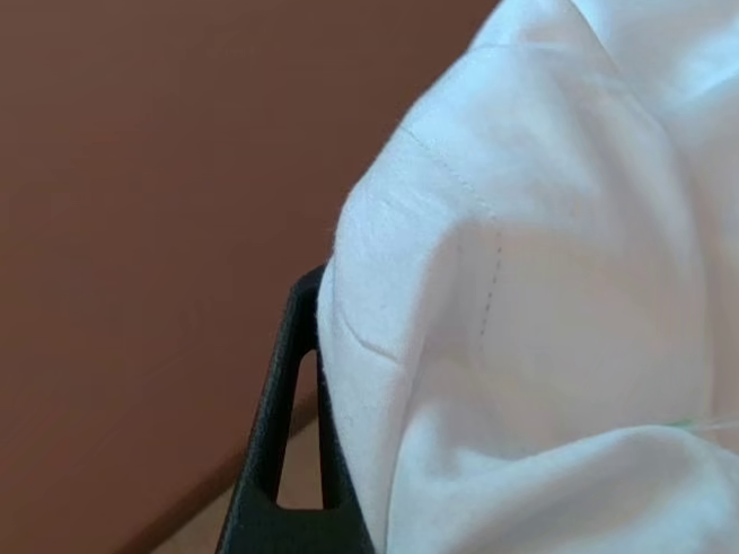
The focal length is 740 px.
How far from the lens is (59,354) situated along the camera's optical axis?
0.842m

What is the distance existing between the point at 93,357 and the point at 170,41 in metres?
0.384

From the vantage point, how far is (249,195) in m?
0.873

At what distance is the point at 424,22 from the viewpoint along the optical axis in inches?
34.48

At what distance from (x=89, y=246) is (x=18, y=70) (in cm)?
20.2

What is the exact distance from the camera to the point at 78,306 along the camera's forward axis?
0.824m

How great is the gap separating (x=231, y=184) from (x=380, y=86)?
0.211m

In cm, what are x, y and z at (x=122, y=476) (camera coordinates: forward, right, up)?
(98.0, -34.1, -27.8)

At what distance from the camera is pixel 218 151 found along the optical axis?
2.702ft

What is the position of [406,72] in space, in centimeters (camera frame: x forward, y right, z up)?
(89.9, 4.3, 24.1)

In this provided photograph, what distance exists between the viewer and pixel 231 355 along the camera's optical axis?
97.4cm

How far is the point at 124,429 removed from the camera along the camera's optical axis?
0.942m

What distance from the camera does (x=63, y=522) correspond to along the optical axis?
0.966 m

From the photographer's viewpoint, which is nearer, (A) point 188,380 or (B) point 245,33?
(B) point 245,33

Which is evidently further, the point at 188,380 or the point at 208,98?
the point at 188,380

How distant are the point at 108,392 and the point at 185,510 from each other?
0.847 ft

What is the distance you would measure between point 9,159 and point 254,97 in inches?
10.52

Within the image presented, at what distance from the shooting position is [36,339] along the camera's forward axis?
2.683 feet

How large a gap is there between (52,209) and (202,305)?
0.749 feet

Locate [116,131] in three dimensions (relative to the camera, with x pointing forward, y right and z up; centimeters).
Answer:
(75.4, -26.2, 15.2)
